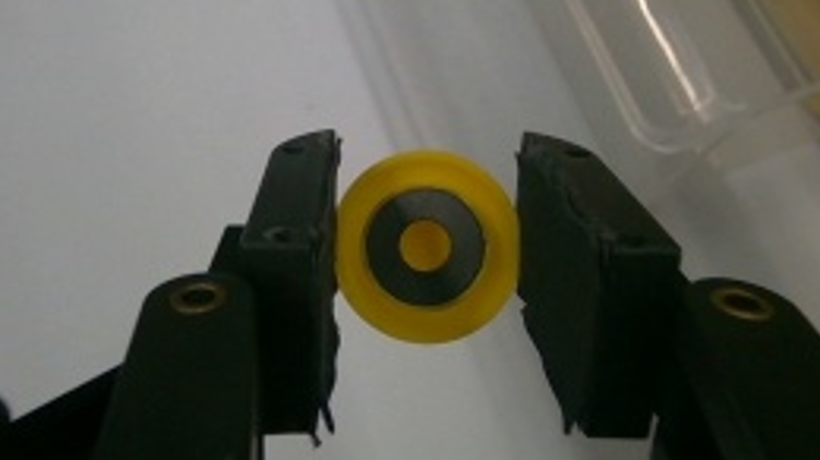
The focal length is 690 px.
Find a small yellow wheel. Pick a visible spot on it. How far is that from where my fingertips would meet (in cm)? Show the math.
Where the fingertips would meet: at (412, 175), depth ~ 11.2 cm
Small yellow wheel: at (427, 218), depth ~ 8.6 cm
Ahead = object depth - fingertip depth = 8.6 - 11.2 = -2.6 cm
Right of the fingertips ~ 0.0 cm
Down from the fingertips ~ 0.4 cm
Straight-line distance = sqrt(ahead**2 + right**2 + down**2) = sqrt((-2.6)**2 + 0.0**2 + 0.4**2) = 2.6 cm
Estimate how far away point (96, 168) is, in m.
0.24
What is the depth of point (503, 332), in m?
0.21
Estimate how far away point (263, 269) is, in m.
0.07
